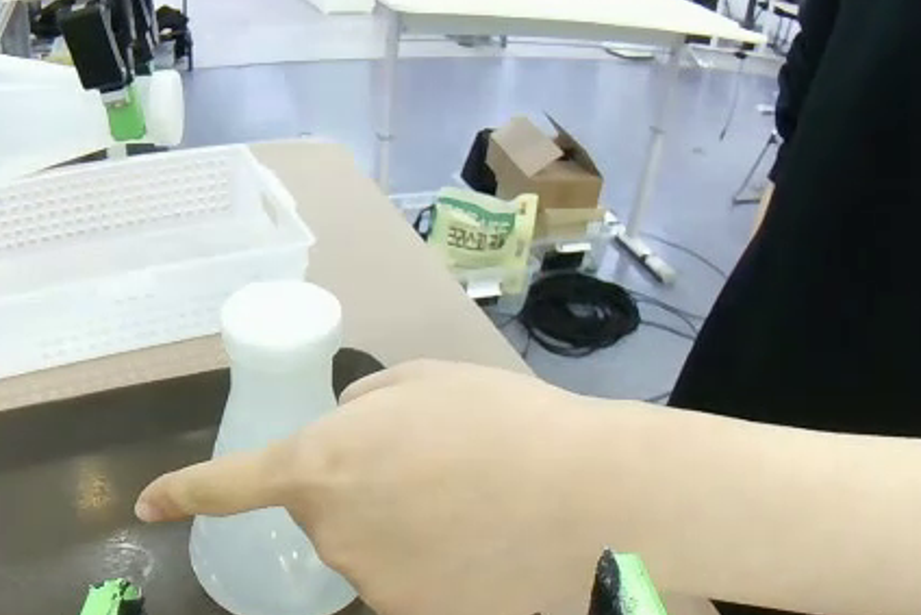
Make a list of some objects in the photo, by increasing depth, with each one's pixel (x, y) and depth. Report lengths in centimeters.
black cable coil: [568, 314]; 213.1 cm
cardboard box: [522, 157]; 215.7 cm

